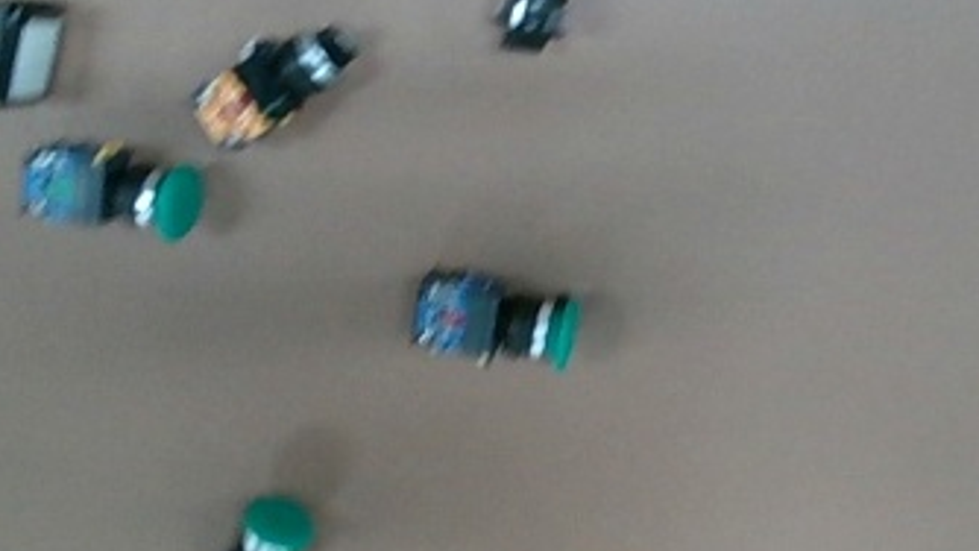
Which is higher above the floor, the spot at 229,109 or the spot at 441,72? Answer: The spot at 229,109.
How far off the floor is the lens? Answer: 54.9 cm.
